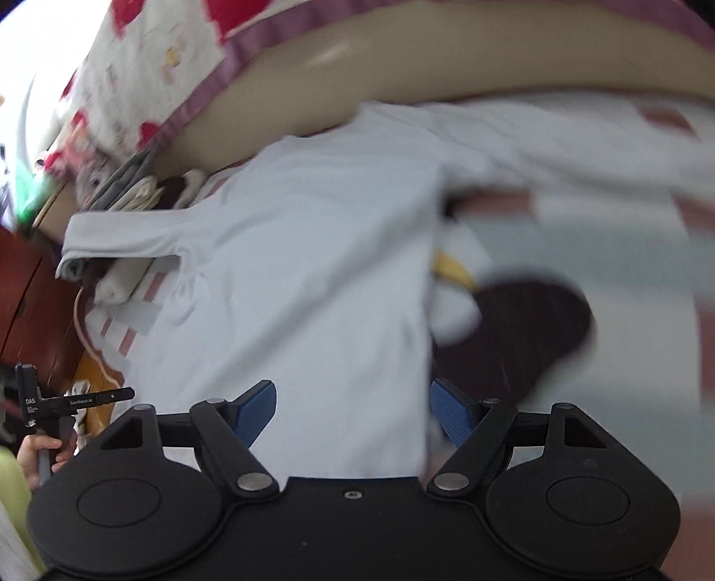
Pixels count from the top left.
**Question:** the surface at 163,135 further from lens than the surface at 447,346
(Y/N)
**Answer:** Y

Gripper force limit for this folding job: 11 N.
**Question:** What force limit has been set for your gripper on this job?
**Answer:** Your gripper force limit is 11 N.

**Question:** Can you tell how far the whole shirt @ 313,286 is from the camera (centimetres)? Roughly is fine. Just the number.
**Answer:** 33

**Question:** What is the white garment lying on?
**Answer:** The white garment is lying on a bed with a patterned cover.

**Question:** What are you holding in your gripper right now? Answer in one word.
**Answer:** Nothing

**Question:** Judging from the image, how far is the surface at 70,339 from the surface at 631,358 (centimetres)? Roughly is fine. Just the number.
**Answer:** 122

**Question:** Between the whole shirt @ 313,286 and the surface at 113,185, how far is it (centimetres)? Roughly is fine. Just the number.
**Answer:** 64

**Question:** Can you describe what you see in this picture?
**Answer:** Your open gripper is above a bed where a white long-sleeved shirt is spread out, with a pile of folded clothes beyond it and another hand-held gripper at the left edge.

